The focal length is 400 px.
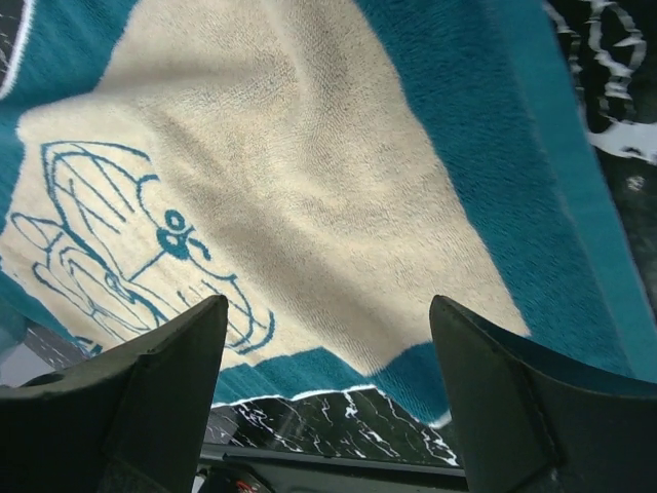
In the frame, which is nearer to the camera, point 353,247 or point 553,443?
point 553,443

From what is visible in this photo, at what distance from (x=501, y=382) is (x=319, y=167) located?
14.3 cm

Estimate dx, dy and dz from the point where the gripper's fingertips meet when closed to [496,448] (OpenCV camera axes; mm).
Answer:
(39, 26, -58)

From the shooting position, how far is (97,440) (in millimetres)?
67

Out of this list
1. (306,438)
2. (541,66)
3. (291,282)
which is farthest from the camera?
(306,438)

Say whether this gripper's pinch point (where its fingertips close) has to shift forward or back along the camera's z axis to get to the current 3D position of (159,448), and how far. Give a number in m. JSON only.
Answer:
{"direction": "back", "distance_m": 0.059}

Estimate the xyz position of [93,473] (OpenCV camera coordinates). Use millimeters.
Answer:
(-41, 38, 68)

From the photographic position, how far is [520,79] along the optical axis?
0.142 meters

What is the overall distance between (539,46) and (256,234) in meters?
0.180

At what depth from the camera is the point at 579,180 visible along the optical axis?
0.512ft

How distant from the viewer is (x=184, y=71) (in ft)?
0.661

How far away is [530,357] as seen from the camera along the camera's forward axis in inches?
3.41

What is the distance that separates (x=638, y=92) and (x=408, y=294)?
5.56 inches

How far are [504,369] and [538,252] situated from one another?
115 millimetres

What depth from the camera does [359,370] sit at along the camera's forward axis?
30.6cm

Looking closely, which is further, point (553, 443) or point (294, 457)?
point (294, 457)

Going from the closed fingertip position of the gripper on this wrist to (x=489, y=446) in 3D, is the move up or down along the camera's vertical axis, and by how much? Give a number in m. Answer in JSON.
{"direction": "down", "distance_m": 0.027}

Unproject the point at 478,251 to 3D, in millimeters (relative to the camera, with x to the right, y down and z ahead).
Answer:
(71, 0, 196)

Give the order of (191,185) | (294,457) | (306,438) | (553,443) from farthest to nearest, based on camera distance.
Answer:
1. (294,457)
2. (306,438)
3. (191,185)
4. (553,443)

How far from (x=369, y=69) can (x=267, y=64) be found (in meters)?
0.048

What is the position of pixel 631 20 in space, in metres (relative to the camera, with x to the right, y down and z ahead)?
(0.091, -0.070, 0.121)

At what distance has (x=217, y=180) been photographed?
0.788ft

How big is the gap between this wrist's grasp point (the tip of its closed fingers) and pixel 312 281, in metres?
0.115

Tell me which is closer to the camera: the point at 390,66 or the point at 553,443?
the point at 553,443

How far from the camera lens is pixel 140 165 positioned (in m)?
0.261

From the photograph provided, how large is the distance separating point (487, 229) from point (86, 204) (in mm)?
302

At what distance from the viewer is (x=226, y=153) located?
0.224 meters
